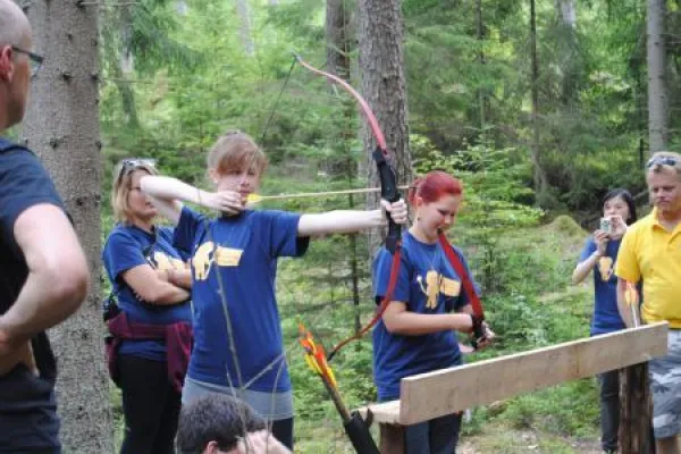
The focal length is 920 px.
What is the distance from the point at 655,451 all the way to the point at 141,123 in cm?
1202

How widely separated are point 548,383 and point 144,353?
71.4 inches

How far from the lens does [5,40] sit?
6.04 ft

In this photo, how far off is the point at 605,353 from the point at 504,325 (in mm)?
4243

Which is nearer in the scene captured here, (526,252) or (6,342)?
(6,342)

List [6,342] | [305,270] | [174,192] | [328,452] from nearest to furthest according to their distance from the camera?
[6,342]
[174,192]
[328,452]
[305,270]

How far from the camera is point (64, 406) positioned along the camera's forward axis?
4.23m

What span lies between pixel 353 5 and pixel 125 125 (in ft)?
15.8

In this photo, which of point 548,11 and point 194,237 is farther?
point 548,11

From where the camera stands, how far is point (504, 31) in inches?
693

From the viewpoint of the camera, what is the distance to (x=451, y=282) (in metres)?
4.13

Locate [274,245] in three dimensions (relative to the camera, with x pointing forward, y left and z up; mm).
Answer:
(3387, 244, -69)

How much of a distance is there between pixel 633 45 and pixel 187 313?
13071mm

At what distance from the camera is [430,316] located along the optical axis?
12.8 ft

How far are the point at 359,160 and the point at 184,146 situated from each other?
7.76 meters

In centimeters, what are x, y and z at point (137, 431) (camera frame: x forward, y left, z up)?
(425, 94, -95)

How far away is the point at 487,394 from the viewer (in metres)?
3.70

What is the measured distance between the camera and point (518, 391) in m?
3.86

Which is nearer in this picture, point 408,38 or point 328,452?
point 328,452

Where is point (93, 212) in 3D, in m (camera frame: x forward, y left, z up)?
(4.27, 1.15, 0.07)

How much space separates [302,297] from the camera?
8586mm

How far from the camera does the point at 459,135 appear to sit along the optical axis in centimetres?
1617

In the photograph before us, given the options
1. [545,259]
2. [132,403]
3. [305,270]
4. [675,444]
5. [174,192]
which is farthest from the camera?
[545,259]
